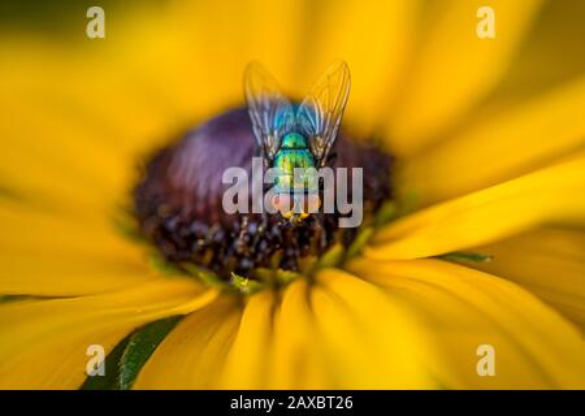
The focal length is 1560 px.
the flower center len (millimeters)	14
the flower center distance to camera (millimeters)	86
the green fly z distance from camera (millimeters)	86
